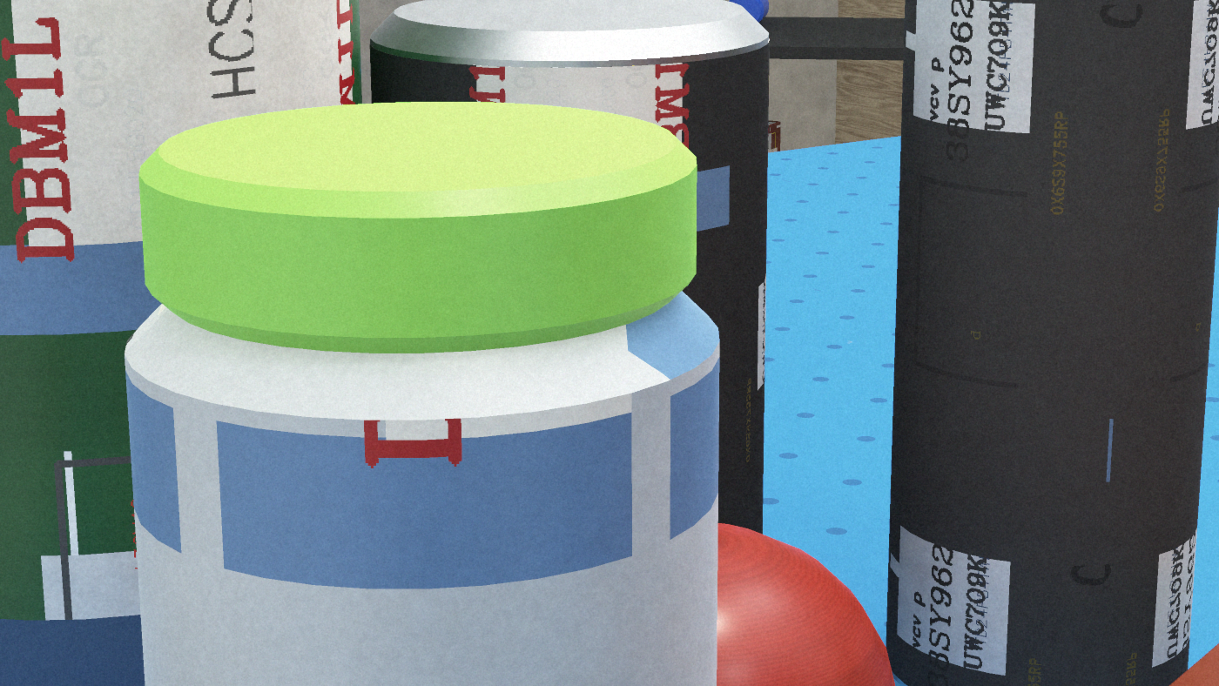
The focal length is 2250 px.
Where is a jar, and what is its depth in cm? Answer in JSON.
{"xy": [424, 402], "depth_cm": 20.3}
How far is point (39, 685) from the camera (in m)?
0.335
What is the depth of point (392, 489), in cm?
20.4
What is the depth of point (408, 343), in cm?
20.4
